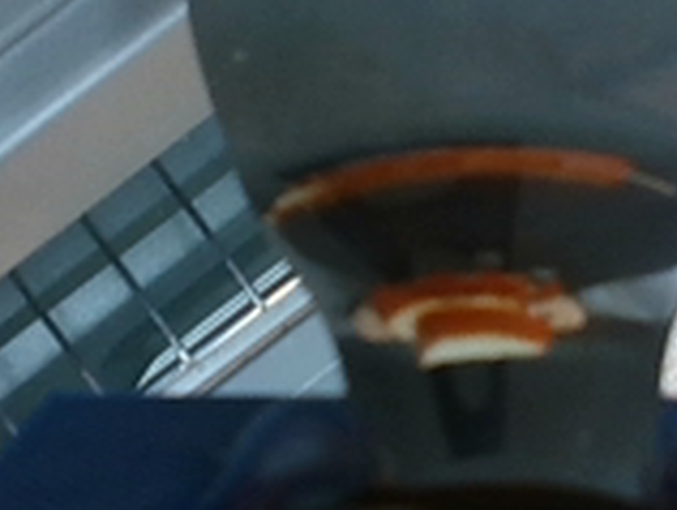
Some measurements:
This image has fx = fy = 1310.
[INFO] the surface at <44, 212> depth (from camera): 16.3 centimeters
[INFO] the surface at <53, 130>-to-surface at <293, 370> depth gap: 16.6 centimeters
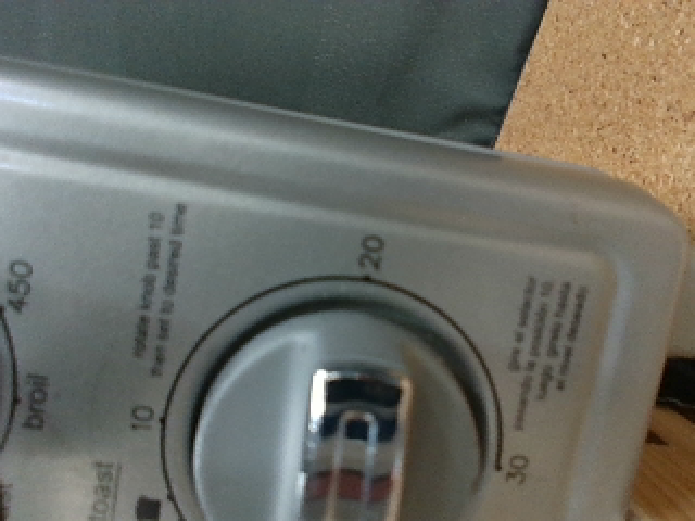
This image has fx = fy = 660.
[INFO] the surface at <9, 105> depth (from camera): 7.6 centimeters
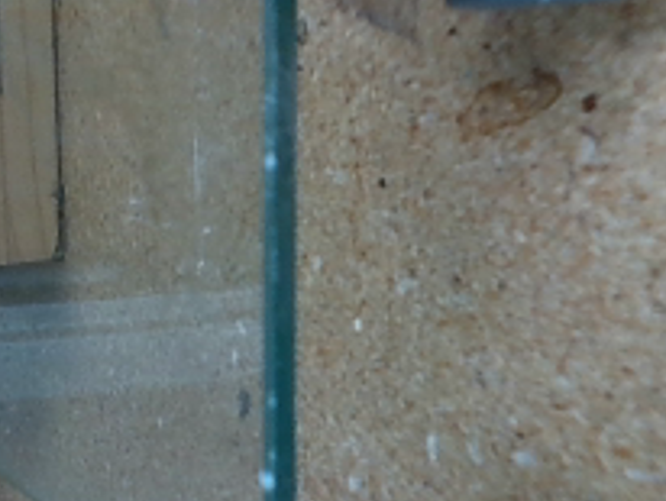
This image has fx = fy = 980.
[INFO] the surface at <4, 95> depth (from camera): 24.5 centimeters
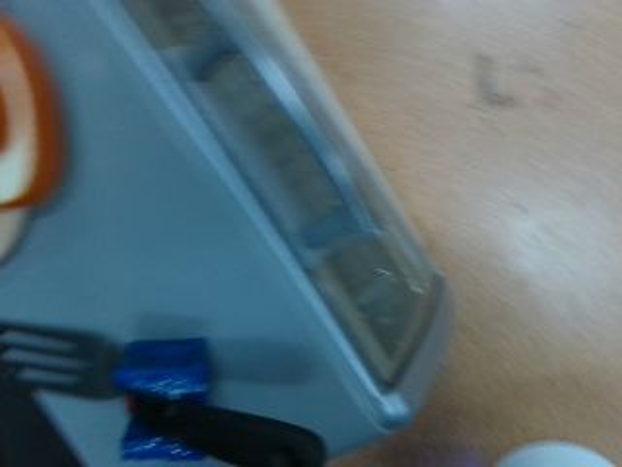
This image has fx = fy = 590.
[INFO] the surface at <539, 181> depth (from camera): 50.9 centimeters
